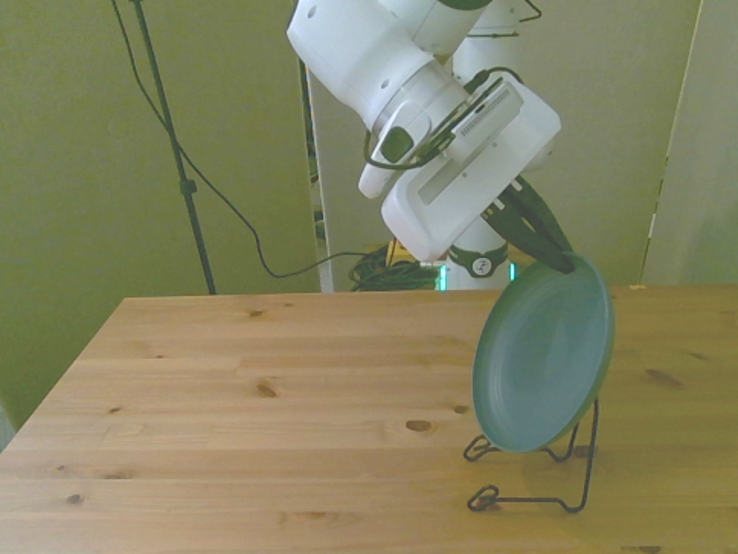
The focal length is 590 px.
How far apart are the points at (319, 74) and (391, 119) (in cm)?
8.3
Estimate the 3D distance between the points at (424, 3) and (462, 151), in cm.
13.2
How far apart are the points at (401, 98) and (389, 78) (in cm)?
2.0
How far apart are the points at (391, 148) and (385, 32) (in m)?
0.100
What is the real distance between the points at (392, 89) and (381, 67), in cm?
2.1
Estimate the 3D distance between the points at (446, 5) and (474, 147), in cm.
12.4
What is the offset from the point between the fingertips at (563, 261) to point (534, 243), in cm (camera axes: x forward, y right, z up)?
-1.7, -3.2, 1.5
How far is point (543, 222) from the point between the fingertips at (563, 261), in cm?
4.4
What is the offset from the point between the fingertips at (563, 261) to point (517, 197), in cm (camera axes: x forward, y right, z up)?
-1.5, -4.7, 5.8
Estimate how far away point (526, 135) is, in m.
0.556
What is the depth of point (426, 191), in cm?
52.6
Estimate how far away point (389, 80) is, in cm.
51.0
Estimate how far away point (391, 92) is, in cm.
51.1
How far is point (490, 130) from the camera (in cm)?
55.1
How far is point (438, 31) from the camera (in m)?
0.547
